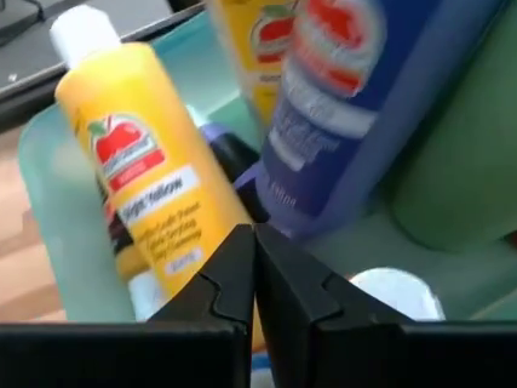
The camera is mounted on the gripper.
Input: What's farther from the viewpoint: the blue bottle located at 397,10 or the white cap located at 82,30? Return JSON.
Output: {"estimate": "white cap"}
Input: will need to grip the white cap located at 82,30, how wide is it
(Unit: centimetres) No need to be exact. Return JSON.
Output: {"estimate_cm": 3}
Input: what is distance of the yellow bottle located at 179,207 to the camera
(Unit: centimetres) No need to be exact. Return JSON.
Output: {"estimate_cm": 15}
